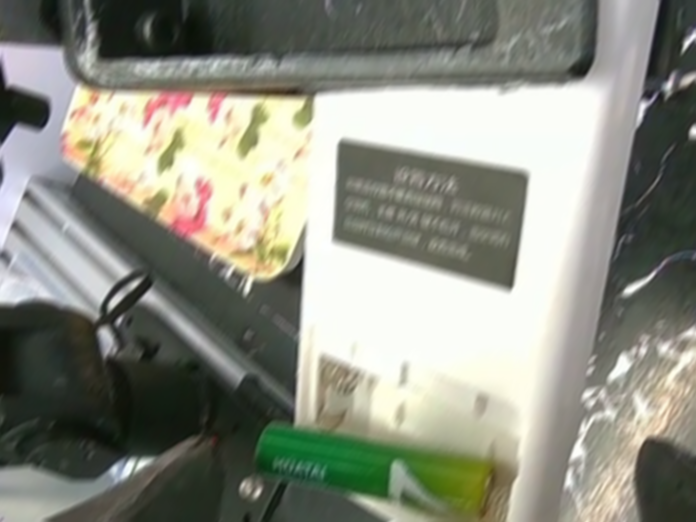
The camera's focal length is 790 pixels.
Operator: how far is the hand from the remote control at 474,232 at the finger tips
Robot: Something like 5.1 centimeters.
